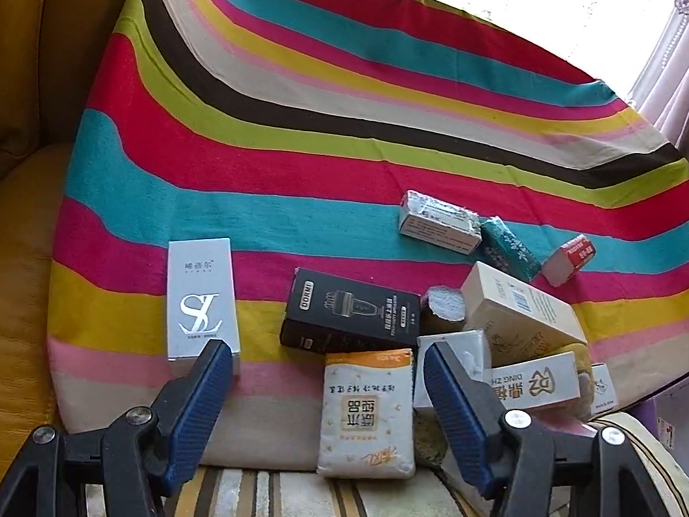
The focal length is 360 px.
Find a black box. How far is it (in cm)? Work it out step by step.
Position in the image: (349, 317)
Edges: (286, 305), (418, 336)
Apparent span = sqrt((418 - 286)^2 + (336 - 305)^2) = 136 px
Real span ≈ 8.0 cm
Distance from the camera = focal length * real span / apparent span = 360 * 8.0 / 136 = 21.2 cm
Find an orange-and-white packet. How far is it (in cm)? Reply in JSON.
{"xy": [366, 413], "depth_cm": 17.6}
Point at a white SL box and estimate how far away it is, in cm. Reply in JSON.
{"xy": [199, 300], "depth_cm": 19.5}
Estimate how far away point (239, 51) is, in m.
0.392
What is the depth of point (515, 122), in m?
0.533
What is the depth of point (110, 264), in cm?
22.1
